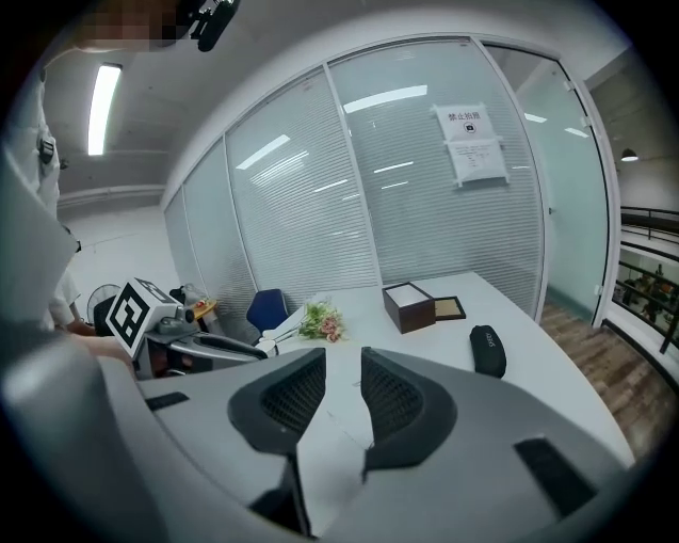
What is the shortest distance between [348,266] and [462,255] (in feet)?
2.251

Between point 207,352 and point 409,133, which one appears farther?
point 409,133

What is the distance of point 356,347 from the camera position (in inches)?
18.98

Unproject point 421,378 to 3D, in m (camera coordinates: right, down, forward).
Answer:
(0.038, 0.050, 0.063)

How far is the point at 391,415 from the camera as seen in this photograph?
69 mm

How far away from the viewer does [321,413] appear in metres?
0.284

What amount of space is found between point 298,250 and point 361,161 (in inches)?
27.91

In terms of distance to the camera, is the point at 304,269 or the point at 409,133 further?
the point at 304,269

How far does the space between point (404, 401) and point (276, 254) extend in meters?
1.280

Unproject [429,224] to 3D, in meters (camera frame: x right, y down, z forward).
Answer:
(0.494, -0.260, 0.804)

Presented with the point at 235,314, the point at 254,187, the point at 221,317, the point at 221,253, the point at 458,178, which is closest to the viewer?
the point at 458,178

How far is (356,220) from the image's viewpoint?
932 millimetres

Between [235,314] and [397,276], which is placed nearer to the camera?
[397,276]

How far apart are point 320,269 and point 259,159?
0.997 metres

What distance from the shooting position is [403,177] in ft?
2.565

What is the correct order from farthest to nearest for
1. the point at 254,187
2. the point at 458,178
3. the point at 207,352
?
the point at 254,187
the point at 458,178
the point at 207,352

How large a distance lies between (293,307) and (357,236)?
0.781 metres

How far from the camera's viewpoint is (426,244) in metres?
0.837

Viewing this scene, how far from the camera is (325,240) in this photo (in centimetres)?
103.6

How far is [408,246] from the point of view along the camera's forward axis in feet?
2.875

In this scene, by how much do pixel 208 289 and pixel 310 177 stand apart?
1.996m

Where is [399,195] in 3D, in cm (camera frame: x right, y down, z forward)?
(33.1, -42.2, 81.8)

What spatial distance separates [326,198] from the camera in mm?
958
